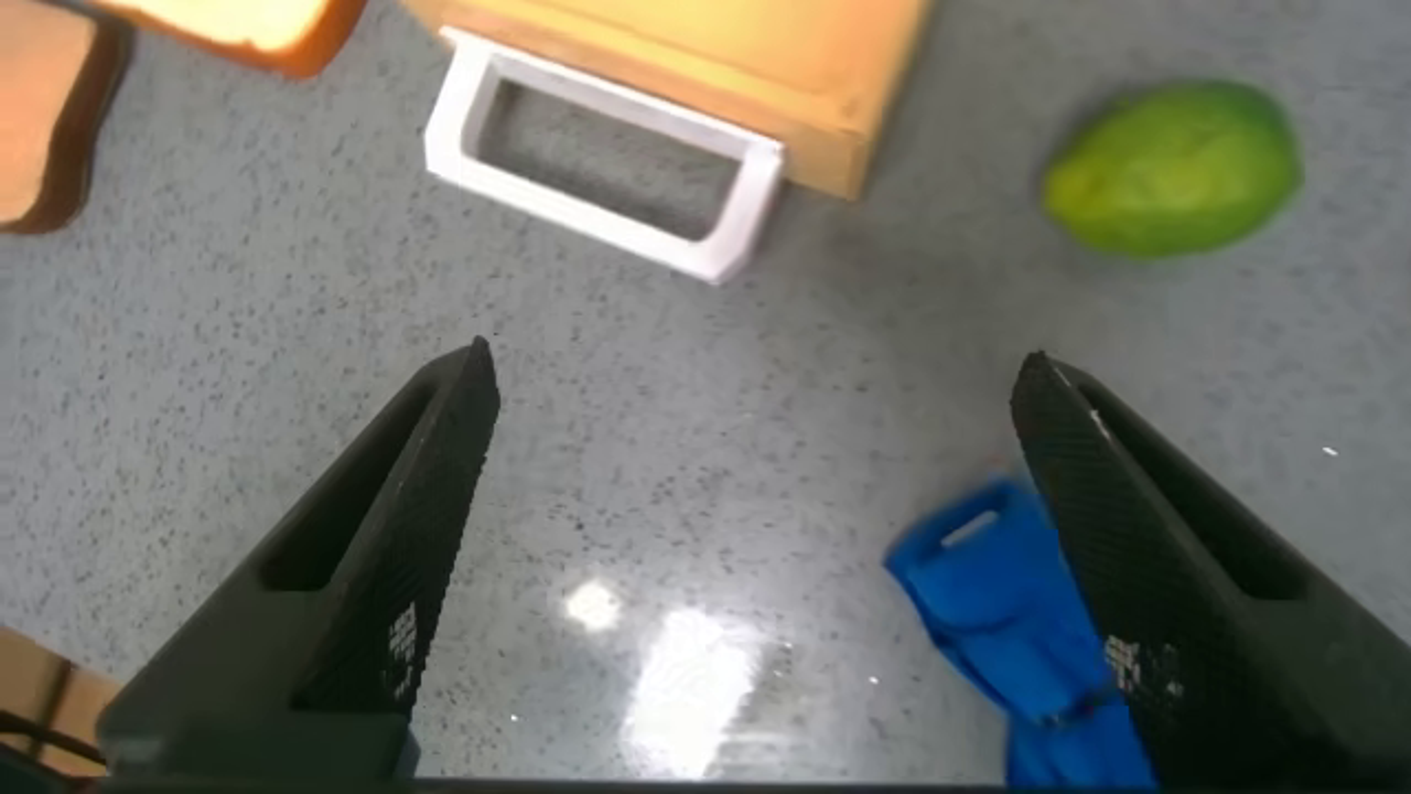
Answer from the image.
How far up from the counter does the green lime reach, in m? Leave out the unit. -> 0.059
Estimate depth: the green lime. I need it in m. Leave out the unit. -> 0.249
